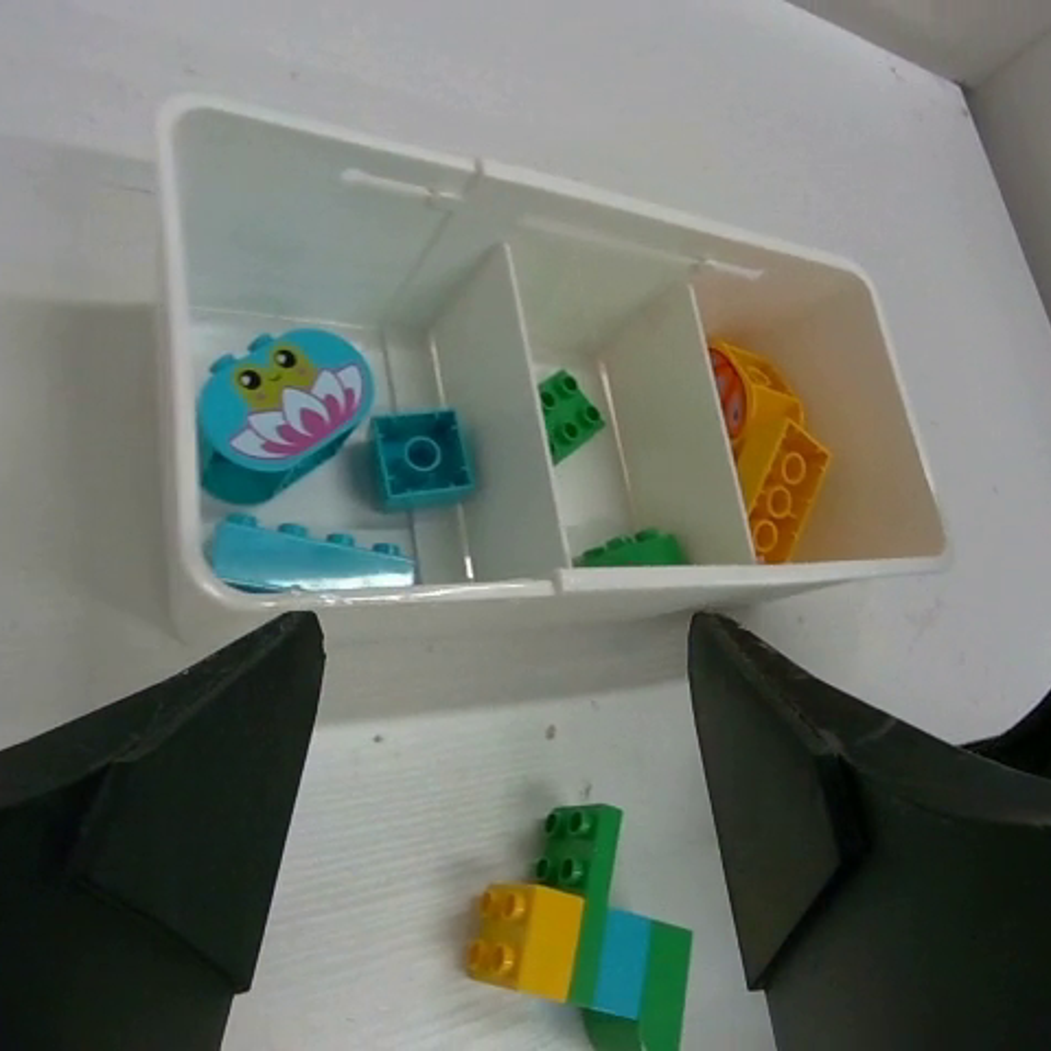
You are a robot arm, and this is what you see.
Question: Is the yellow brick at 524,946 slimmer than 2 cm?
Options: Yes | No
Answer: No

Question: Tell me whether the small green brick at 572,417 needs to go down or up in the image to reach the yellow brick at 524,946.
Options: down | up
Answer: down

